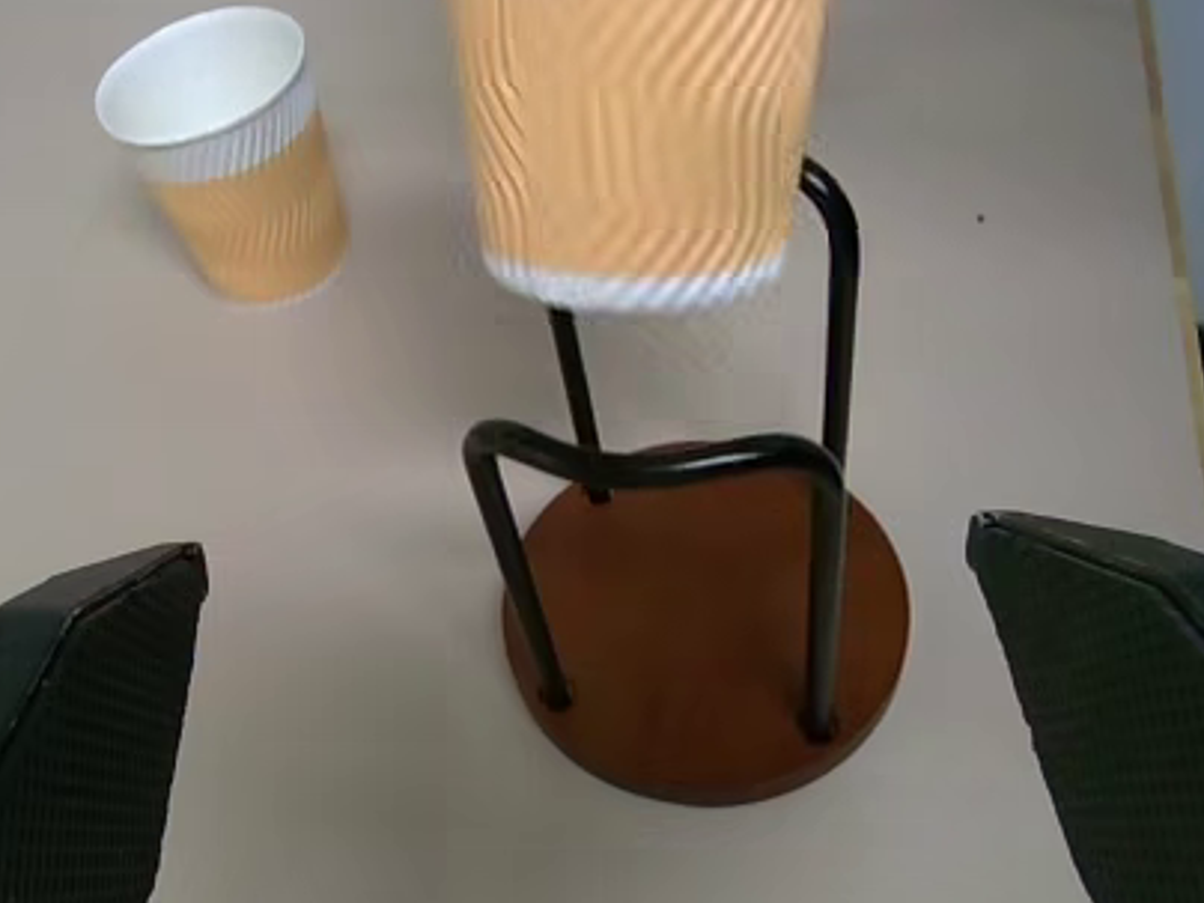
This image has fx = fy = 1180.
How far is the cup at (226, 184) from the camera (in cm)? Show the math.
Real size ~ 9.6 cm
Endpoints: (188, 20), (253, 301)
Size in pixels = sqrt((253 - 188)**2 + (301 - 20)**2) = 288 px
Distance from the camera = focal length * real size / size in pixels = 1180 * 9.6 / 288 = 39.3 cm
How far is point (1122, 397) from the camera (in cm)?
32.4
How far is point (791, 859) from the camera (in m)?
0.270
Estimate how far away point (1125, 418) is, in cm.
32.0
